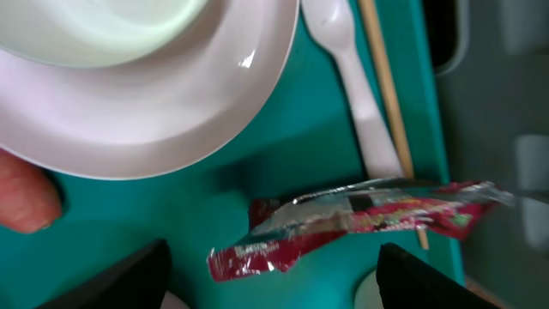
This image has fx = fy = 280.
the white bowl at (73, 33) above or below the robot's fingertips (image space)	above
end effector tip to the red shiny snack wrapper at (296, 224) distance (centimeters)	3.8
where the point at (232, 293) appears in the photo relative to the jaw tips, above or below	below
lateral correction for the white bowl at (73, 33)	left
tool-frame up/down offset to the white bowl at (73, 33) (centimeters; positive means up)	6.6
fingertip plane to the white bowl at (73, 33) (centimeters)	8.5
